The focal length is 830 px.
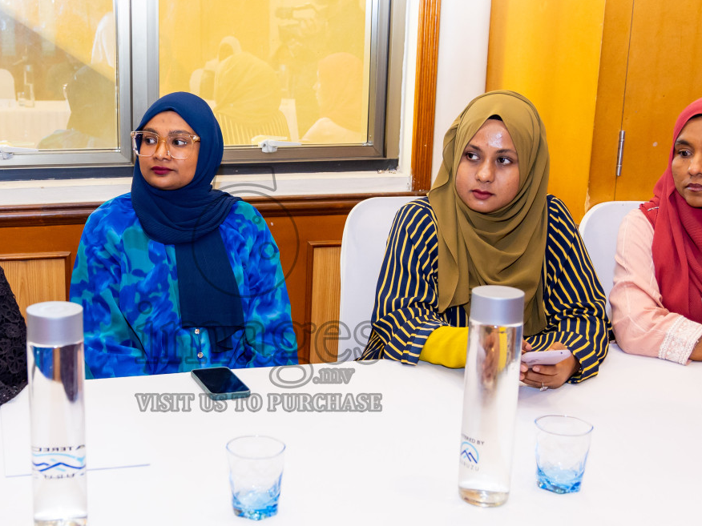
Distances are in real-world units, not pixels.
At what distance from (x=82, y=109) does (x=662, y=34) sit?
5.99ft

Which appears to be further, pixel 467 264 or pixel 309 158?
pixel 309 158

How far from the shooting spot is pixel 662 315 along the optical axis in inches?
71.6

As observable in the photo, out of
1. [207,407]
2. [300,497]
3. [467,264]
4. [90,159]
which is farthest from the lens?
[90,159]

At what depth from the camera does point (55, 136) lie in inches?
106

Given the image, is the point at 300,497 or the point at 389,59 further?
the point at 389,59

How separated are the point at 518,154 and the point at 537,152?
2.4 inches

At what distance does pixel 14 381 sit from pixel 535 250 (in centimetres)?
111

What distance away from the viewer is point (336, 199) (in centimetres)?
292

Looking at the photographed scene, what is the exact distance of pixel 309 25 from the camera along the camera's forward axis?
2900mm

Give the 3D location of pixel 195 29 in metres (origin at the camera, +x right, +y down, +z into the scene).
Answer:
(-0.52, -0.78, 2.75)

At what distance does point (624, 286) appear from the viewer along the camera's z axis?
1964 mm

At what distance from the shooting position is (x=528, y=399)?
1486mm

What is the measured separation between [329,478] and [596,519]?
0.34 m

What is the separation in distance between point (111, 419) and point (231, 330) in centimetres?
66

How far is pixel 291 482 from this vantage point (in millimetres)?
1112

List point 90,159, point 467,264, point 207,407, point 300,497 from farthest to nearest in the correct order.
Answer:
point 90,159, point 467,264, point 207,407, point 300,497

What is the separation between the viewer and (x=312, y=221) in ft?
9.54

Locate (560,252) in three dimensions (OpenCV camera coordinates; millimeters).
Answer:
(455, -21, 1875)

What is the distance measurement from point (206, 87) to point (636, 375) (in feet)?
5.77

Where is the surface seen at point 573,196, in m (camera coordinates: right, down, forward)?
(0.70, -0.21, 2.73)

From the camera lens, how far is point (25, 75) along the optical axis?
2.59m

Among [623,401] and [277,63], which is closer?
[623,401]
